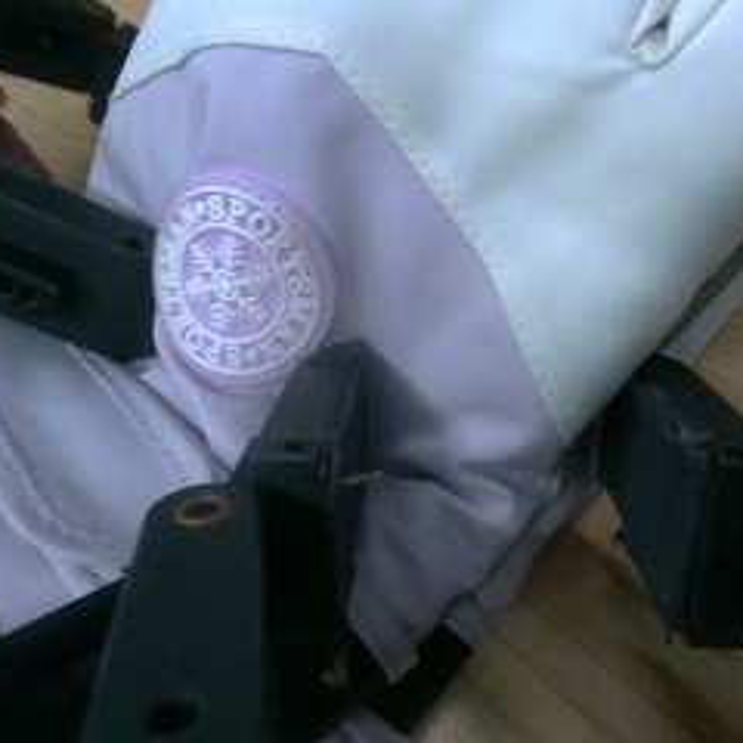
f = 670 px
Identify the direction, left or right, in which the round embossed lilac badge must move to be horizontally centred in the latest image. Right
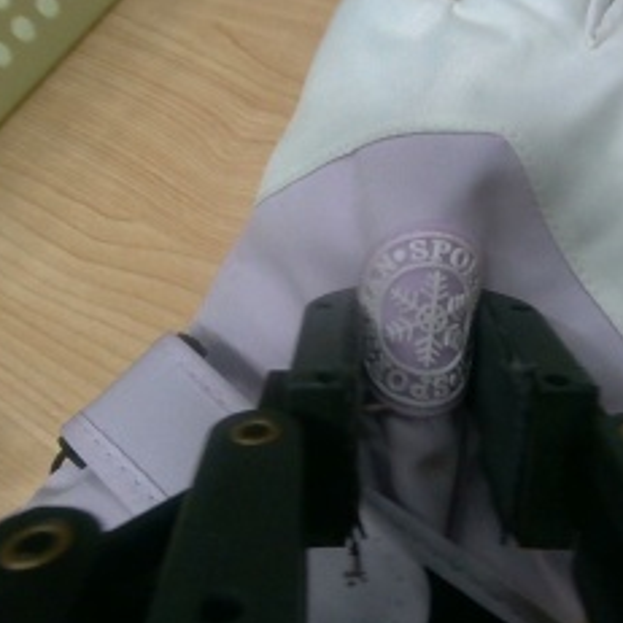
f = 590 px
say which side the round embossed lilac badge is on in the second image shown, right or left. Right
